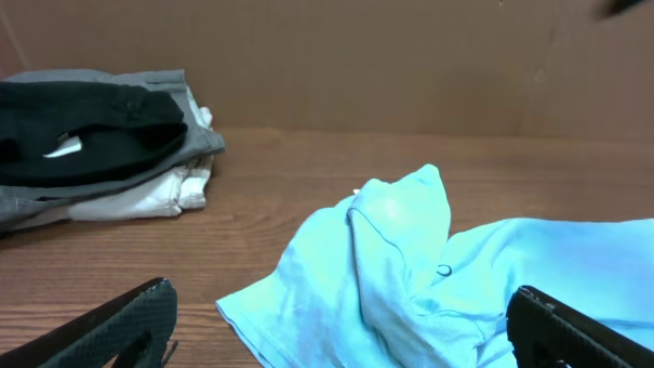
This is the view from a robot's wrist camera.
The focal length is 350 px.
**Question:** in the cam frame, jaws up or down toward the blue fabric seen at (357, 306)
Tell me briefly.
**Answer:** Down in the wrist-cam view.

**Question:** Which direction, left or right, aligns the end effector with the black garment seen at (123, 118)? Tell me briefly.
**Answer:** Pretty sure it's left.

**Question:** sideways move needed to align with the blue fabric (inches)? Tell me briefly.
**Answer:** Should be 0.4 inches right.

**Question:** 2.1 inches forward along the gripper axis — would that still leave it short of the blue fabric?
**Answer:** yep

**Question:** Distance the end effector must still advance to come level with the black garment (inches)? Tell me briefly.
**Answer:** 11.4 inches ahead.

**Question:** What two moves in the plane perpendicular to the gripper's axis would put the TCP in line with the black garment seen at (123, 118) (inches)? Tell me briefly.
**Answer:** Go 9.4 inches left and 1.5 inches down.

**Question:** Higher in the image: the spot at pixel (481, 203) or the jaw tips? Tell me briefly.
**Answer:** In the image, the spot at pixel (481, 203) appears higher than the jaw tips.

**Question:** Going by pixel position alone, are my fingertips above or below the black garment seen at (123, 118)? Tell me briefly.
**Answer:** In the camera image, the fingertips are below the black garment seen at (123, 118).

